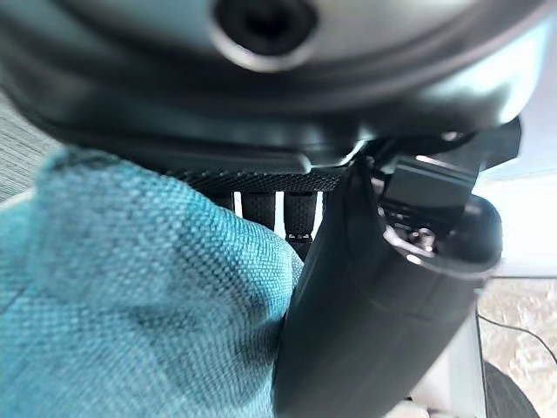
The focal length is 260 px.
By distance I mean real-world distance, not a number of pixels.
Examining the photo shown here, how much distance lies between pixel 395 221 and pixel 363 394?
0.048 meters

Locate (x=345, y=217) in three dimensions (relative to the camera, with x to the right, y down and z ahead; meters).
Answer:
(0.013, 0.000, 0.063)

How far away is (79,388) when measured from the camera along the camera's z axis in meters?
0.065

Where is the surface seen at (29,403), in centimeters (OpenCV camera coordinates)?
(-6.2, 4.3, 6.0)

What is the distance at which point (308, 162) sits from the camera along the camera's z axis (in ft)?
0.219

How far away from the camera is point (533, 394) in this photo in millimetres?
691

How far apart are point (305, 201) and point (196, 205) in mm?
67

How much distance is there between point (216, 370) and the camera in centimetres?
7.9

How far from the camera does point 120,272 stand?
0.060m

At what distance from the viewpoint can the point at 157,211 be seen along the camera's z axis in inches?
2.41

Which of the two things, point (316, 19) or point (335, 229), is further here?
point (335, 229)

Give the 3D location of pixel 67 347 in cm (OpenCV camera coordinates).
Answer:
(-5.3, 3.0, 6.2)

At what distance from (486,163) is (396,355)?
5.3 cm

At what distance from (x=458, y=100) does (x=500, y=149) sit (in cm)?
2.6

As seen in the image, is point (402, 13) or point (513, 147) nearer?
point (402, 13)

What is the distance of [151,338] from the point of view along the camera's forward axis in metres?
0.070

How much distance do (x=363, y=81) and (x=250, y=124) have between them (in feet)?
0.078

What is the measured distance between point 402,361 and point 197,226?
6.1 centimetres

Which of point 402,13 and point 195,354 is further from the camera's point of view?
point 195,354

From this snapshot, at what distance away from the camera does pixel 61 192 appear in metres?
0.055

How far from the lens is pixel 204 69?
4.7cm
